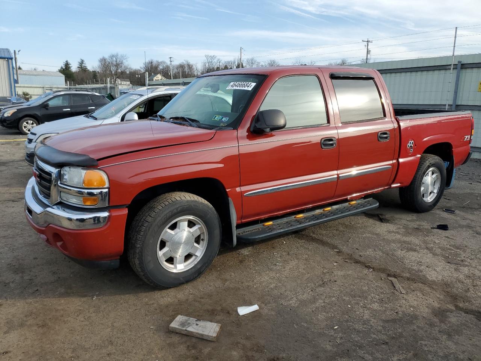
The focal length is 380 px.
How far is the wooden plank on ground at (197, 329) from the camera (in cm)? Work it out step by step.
Edges: (171, 322), (218, 333)
Real span ≈ 35.7 cm
Span in pixels = √((218 - 171)² + (333 - 322)²) = 48 px
Distance = focal length · real span / span in pixels = 380 · 35.7 / 48 = 282.6 cm
